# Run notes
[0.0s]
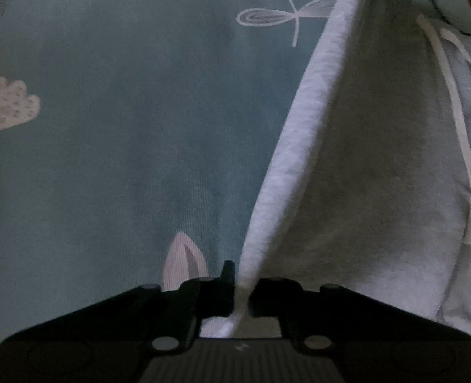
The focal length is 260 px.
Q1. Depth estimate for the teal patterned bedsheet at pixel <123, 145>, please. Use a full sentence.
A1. The teal patterned bedsheet at pixel <123, 145> appears at a camera distance of 0.155 meters.

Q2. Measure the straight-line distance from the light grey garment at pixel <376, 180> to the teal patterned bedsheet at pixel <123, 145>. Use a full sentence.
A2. The estimated distance from the teal patterned bedsheet at pixel <123, 145> to the light grey garment at pixel <376, 180> is 0.174 meters.

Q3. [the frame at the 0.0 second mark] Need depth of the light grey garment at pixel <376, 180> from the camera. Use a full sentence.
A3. The camera is separated from the light grey garment at pixel <376, 180> by 0.164 meters.

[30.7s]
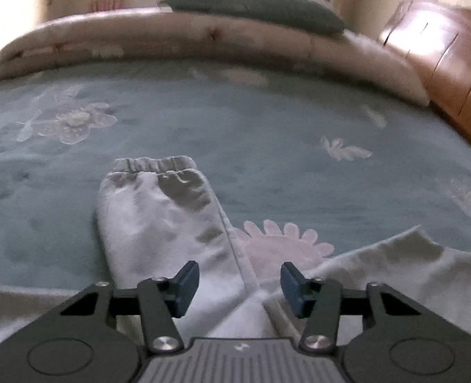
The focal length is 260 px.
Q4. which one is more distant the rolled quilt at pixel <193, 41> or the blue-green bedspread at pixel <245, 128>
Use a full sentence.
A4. In terms of distance to the camera, between the rolled quilt at pixel <193, 41> and the blue-green bedspread at pixel <245, 128> the larger belongs to the rolled quilt.

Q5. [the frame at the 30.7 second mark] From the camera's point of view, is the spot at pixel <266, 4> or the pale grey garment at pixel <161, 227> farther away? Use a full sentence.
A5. Out of the pale grey garment at pixel <161, 227> and the spot at pixel <266, 4>, the one further from the camera is the spot at pixel <266, 4>.

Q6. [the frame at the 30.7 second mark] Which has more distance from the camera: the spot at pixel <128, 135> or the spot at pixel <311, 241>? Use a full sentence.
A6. Depth comparison of the spot at pixel <311, 241> and the spot at pixel <128, 135>: the farther is the spot at pixel <128, 135>.

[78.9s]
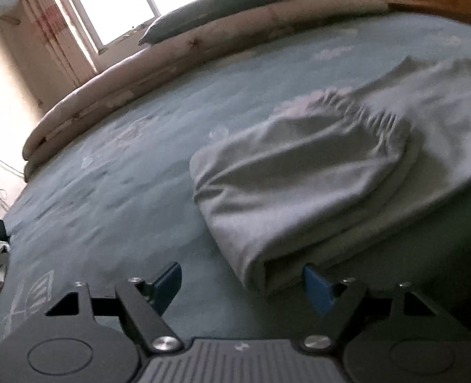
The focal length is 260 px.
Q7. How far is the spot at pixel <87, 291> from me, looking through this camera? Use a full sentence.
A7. Along the camera's viewing axis, the spot at pixel <87, 291> is 0.083 meters out.

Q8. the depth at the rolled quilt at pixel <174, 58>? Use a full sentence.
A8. The image puts the rolled quilt at pixel <174, 58> at a depth of 0.893 meters.

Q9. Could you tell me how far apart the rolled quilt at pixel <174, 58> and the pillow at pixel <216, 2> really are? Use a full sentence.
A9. A string stretched from the rolled quilt at pixel <174, 58> to the pillow at pixel <216, 2> would measure 0.306 meters.

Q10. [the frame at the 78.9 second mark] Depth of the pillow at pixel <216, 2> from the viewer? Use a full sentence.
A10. Along the camera's viewing axis, the pillow at pixel <216, 2> is 0.852 meters out.

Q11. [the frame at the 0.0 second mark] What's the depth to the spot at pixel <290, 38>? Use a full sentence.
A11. The distance from the camera to the spot at pixel <290, 38> is 0.169 meters.

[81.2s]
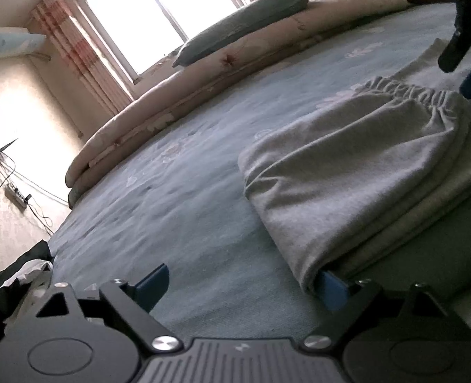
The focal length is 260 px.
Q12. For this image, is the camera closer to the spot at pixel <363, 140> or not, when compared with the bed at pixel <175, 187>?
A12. yes

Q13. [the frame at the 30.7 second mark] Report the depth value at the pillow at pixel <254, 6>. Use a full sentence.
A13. The pillow at pixel <254, 6> is at a depth of 0.715 meters.

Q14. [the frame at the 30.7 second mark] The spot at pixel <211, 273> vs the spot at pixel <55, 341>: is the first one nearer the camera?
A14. no

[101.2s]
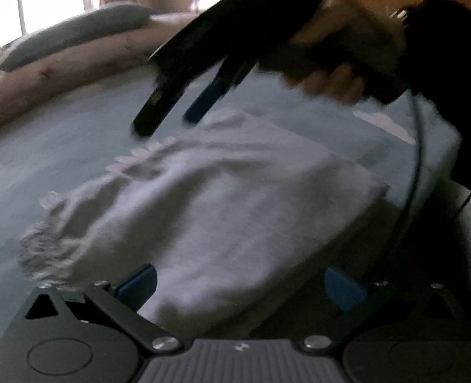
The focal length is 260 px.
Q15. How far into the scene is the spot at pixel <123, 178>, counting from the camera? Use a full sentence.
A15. The camera's distance to the spot at pixel <123, 178> comes out to 0.243 meters.

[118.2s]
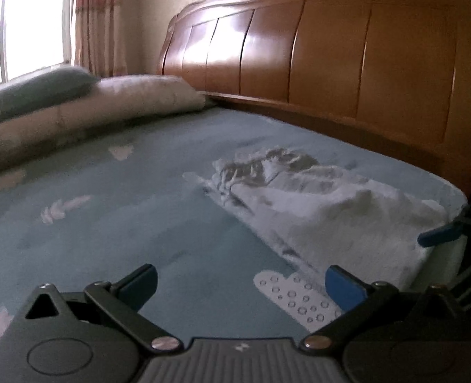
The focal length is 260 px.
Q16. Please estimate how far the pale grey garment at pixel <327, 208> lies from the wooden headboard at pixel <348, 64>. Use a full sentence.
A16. As the crow flies, the pale grey garment at pixel <327, 208> to the wooden headboard at pixel <348, 64> is 0.497 meters.

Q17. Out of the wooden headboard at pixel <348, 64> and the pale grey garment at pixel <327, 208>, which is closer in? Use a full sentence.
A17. In the comparison between the wooden headboard at pixel <348, 64> and the pale grey garment at pixel <327, 208>, the closer to the camera is the pale grey garment.

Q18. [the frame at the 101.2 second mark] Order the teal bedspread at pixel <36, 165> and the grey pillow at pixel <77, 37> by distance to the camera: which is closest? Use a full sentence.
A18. Of the teal bedspread at pixel <36, 165> and the grey pillow at pixel <77, 37>, the one in front from the camera's view is the teal bedspread.

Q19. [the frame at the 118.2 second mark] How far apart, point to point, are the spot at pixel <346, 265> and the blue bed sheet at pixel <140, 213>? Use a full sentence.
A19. A string stretched from the spot at pixel <346, 265> to the blue bed sheet at pixel <140, 213> would measure 0.295 meters.

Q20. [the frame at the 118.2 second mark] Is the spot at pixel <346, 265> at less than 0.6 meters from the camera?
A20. yes

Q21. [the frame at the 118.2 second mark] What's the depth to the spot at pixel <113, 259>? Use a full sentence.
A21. The camera is separated from the spot at pixel <113, 259> by 0.284 meters.

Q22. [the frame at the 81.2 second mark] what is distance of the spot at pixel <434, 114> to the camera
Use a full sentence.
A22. Looking through the camera, the spot at pixel <434, 114> is about 0.149 meters away.

